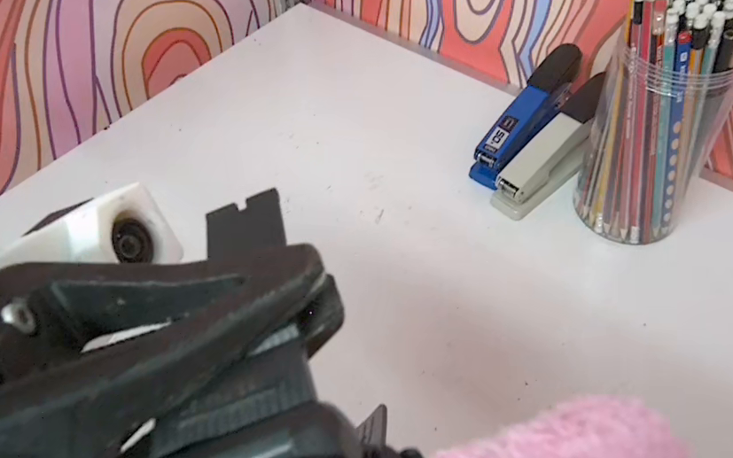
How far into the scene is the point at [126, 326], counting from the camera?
13.7 centimeters
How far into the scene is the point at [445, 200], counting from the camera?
53.8 centimeters
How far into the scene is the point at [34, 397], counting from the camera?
9.7 centimeters
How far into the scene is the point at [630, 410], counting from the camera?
9.8 centimeters
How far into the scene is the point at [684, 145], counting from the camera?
42.4 centimeters
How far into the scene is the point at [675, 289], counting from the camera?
46.1 centimeters
